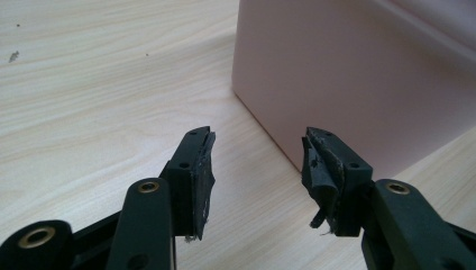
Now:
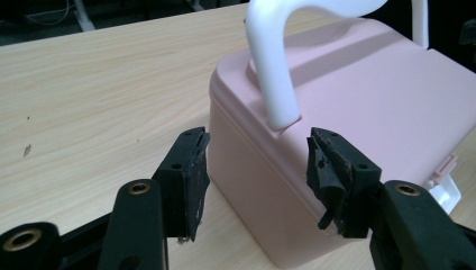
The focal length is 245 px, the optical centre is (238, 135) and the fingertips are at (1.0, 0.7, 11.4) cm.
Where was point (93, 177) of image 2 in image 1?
[91, 88]
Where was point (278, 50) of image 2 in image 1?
out of view
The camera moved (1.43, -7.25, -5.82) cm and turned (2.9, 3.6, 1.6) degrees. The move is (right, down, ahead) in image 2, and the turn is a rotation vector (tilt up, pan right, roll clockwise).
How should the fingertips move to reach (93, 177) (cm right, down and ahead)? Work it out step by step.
Same point in image 1: (91, 88)
Lens distortion: small
With the camera's turn undone = (91, 88) rotated by (-2.9, -3.6, -1.6) degrees = (69, 104)
Parallax in y = 104 − 177 = -73 px
Pixels from centre = 104 − 135 = -31 px
Depth = (focal length × move down − pixels from centre × move ahead) / parallax = (245 × (-7.25) − (-31) × (-5.82)) / (-73) = (-1776.25 − 180.42) / (-73) = -1956.67 / (-73) = 26.8 cm
Right of the camera ≈ -16.0 cm
Down from the camera ≈ 4.7 cm
Offset = (right, down, depth) − fingertips = (-16.0, 4.7, 26.8) − (1.0, 0.7, 11.4) = (-17.0, 4.0, 15.4) cm
Is that point where the fingertips would close? no
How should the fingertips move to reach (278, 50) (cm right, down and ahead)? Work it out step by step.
Same point in image 1: out of view, so can't triangulate
Estimated depth ≈ 13.2 cm
Right of the camera = (x − centre x) × depth / focal length = (278 − 238) × 13.2 / 245 = 2.2 cm
Down from the camera = (y − centre y) × depth / focal length = (50 − 135) × 13.2 / 245 = -4.6 cm
Offset = (right, down, depth) − fingertips = (2.2, -4.6, 13.2) − (1.0, 0.7, 11.4) = (1.2, -5.3, 1.8) cm
Is that point where the fingertips would close? no
